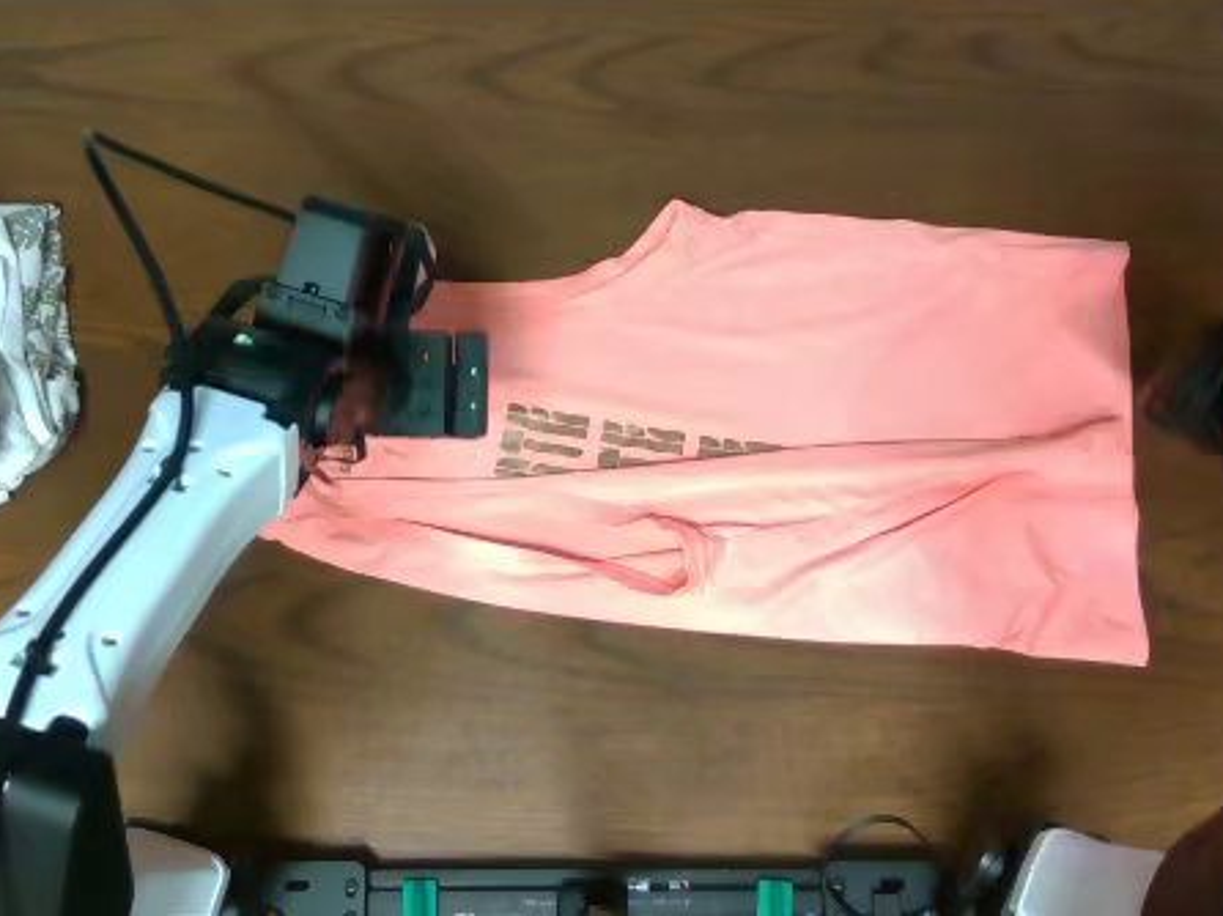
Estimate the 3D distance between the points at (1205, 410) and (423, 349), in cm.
45.0
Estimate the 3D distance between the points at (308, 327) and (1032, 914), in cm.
48.4
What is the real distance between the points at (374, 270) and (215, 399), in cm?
13.1
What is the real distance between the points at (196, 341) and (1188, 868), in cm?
46.5
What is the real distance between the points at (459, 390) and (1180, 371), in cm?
41.6
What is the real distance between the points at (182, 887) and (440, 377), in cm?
30.9
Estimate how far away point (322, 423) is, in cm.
58.1
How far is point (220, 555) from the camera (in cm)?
53.1
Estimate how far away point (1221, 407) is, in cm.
70.2
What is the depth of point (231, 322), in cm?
59.3
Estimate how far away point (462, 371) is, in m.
0.759
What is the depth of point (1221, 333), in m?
0.711
